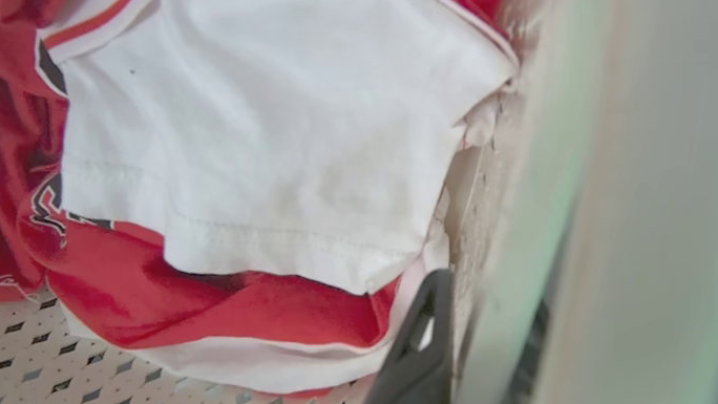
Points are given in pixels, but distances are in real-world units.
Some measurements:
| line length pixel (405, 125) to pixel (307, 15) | 4.1 cm. |
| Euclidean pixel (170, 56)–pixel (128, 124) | 2.8 cm. |
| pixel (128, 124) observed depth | 18.5 cm. |
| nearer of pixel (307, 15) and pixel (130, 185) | Pixel (307, 15). |
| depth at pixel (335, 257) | 17.7 cm. |
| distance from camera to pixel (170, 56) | 17.3 cm. |
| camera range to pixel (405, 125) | 16.2 cm. |
